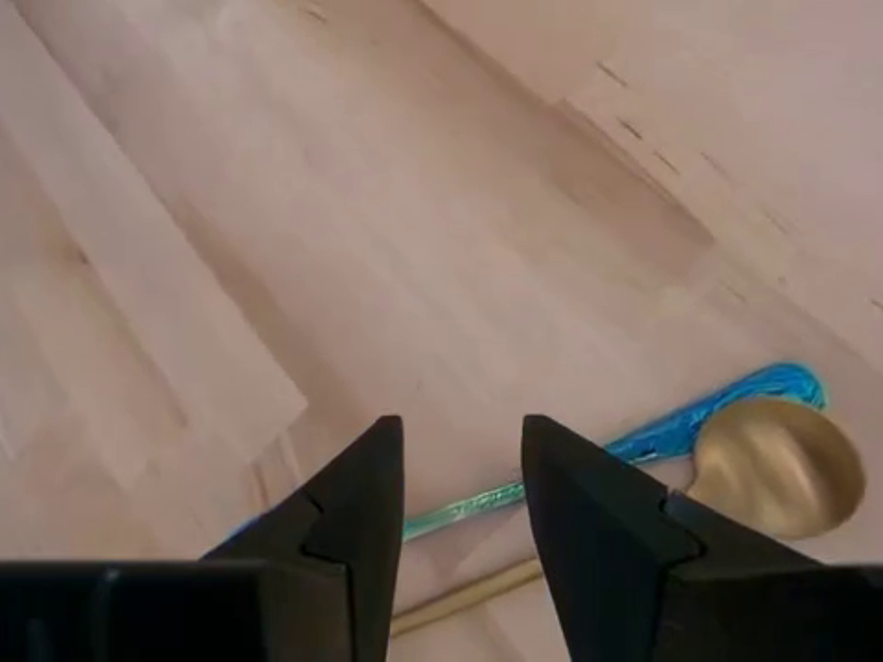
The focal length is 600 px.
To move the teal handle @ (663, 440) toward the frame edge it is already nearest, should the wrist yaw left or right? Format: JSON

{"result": "left"}

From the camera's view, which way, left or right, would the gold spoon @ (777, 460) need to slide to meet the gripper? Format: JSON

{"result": "left"}

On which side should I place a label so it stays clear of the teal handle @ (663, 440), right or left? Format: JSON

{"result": "left"}

